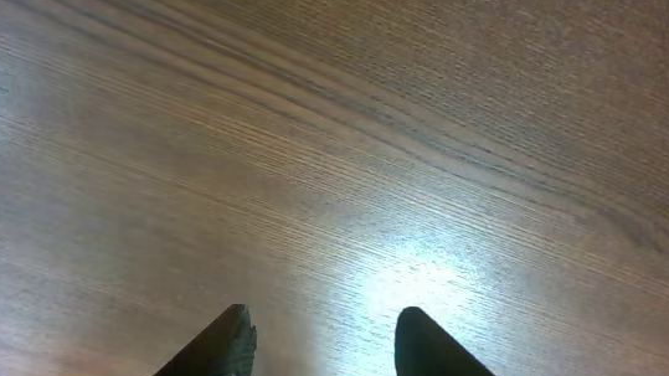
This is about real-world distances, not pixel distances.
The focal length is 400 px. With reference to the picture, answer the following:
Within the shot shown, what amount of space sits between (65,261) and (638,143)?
0.379m

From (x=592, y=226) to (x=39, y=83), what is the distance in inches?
13.81

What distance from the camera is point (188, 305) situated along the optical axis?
290 millimetres

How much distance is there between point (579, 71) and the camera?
0.737 feet

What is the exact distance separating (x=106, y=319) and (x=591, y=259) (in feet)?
1.140

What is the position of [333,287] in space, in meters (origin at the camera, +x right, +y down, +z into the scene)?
(-0.001, 0.069, 0.283)

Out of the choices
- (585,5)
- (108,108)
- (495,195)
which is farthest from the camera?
(495,195)

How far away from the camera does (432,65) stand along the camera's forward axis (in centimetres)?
22.3

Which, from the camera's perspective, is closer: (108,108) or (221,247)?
(108,108)

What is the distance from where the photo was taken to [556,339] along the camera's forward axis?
0.992ft

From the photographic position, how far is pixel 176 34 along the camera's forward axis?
215 millimetres

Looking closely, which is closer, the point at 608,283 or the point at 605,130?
the point at 605,130

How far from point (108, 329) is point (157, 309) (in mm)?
46

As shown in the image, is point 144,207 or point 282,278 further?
point 282,278

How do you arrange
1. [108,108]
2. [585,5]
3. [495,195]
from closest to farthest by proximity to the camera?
[585,5] < [108,108] < [495,195]

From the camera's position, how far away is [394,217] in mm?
261

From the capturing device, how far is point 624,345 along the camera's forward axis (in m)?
0.305

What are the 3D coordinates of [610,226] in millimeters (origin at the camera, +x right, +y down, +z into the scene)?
(178, 25, 264)

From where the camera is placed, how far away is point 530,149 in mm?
243

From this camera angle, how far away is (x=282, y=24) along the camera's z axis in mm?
213

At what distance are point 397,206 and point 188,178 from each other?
13.3 cm

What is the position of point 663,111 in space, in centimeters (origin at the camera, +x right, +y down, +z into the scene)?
(18.9, -4.4, 23.4)

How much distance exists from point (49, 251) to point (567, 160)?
1.132 ft
